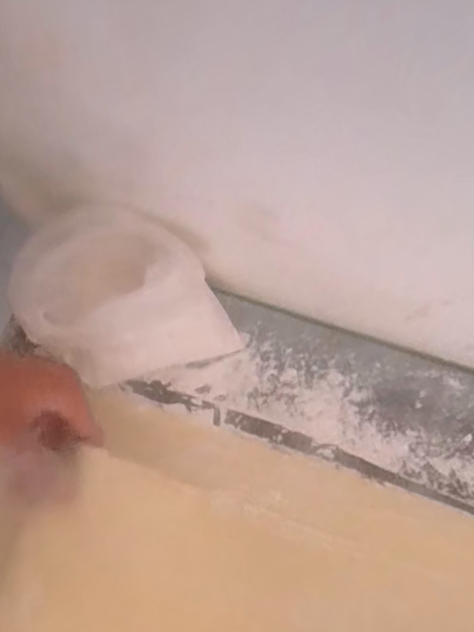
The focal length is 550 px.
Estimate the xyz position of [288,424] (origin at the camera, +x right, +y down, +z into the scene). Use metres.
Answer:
(0.042, 0.088, 0.448)

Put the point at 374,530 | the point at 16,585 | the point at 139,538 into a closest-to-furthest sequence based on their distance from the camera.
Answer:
the point at 16,585 → the point at 139,538 → the point at 374,530

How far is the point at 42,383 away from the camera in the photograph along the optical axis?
0.351m

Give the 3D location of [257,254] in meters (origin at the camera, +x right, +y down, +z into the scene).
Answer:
(0.015, -0.044, 0.395)

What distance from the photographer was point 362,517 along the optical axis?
417 millimetres

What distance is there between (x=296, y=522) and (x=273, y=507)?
1.9cm

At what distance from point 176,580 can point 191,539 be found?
0.028 metres

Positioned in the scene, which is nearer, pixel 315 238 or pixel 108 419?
pixel 315 238

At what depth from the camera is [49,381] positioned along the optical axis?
1.158 feet

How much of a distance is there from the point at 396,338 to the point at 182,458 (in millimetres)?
199

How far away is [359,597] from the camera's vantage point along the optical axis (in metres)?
0.393

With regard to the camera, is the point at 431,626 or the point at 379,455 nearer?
the point at 431,626

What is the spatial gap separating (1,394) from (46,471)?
61 mm

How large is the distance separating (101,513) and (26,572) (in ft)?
0.182

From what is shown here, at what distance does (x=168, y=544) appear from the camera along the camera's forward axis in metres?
0.383

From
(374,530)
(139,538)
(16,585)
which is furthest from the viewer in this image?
(374,530)

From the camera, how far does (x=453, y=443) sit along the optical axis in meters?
0.440

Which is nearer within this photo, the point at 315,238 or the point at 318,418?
the point at 315,238

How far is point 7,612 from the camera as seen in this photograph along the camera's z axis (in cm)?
33.4

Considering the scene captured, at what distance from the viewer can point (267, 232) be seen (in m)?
0.363

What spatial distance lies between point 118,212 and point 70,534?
0.220m

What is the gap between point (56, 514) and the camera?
0.360 m

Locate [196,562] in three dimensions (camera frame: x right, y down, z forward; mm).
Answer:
(-28, 171, 384)
